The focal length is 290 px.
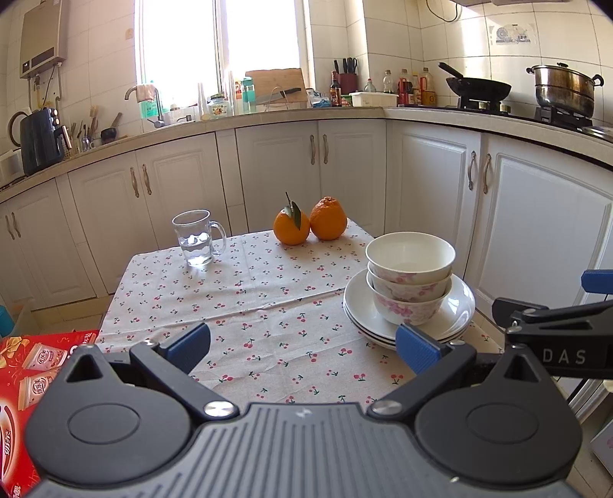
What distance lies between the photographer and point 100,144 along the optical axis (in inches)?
49.60

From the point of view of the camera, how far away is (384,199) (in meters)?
1.510

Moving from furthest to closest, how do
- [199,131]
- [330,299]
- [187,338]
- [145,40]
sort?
[145,40]
[199,131]
[330,299]
[187,338]

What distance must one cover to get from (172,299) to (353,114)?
1153mm

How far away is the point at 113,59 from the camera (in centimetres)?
109.5

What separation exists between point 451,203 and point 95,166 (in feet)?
5.027

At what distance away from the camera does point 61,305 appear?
3.841 ft

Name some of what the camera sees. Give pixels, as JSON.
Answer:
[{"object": "glass mug", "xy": [195, 238]}, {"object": "red box", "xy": [23, 379]}]

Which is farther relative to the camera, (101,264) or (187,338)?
(101,264)

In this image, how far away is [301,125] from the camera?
3.944ft

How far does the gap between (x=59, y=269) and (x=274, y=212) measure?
1207mm

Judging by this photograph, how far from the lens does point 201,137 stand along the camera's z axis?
109.6cm

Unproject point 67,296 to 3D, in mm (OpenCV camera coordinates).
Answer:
(-1310, 217, 1172)

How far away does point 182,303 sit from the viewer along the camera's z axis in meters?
0.447

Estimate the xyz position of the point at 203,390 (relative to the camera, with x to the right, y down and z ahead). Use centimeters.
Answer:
(-2.7, 3.6, 6.7)

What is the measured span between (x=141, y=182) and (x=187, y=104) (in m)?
0.676

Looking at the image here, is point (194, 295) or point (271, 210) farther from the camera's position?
point (271, 210)

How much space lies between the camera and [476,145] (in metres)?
0.800
